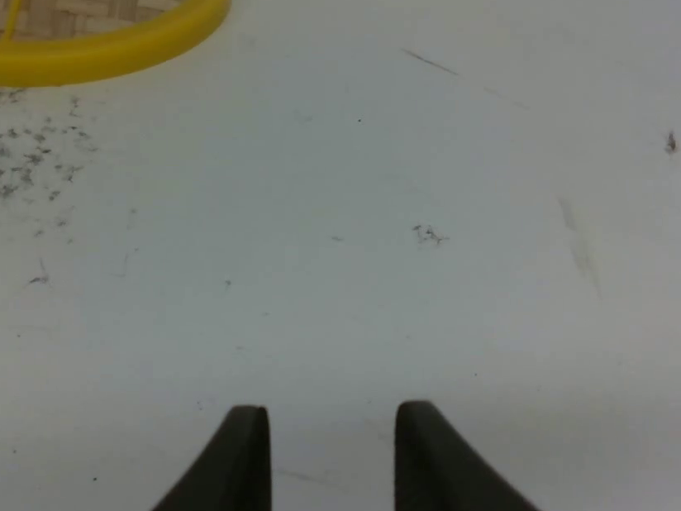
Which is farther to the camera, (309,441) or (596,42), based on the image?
(596,42)

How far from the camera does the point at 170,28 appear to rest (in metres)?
0.410

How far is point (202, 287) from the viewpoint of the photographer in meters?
0.291

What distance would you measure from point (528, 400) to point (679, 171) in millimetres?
170

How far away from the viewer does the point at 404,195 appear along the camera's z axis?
34.2cm

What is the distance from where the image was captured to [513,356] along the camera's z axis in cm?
27.7

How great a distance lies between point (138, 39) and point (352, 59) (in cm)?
11.9

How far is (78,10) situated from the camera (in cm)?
40.2

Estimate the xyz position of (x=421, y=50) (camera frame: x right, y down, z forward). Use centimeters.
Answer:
(4.7, -11.9, 44.1)

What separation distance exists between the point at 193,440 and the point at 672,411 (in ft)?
0.536

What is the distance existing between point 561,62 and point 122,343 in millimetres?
305

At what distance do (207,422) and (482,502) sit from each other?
0.174 m

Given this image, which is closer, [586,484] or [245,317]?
[586,484]

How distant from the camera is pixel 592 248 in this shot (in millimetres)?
324

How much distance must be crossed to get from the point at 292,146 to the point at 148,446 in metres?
0.175

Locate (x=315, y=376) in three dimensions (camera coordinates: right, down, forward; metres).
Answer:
(-0.009, 0.043, 0.263)

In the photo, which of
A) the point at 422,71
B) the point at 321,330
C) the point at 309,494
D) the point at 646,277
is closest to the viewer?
the point at 309,494

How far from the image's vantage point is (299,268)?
0.303m

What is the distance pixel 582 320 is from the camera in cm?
29.3

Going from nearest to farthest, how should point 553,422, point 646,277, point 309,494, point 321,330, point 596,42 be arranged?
point 309,494
point 553,422
point 321,330
point 646,277
point 596,42

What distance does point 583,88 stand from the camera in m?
0.420

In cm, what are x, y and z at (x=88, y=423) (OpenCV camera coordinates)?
(-8.3, 5.5, 24.2)

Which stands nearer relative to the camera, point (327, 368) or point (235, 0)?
point (327, 368)
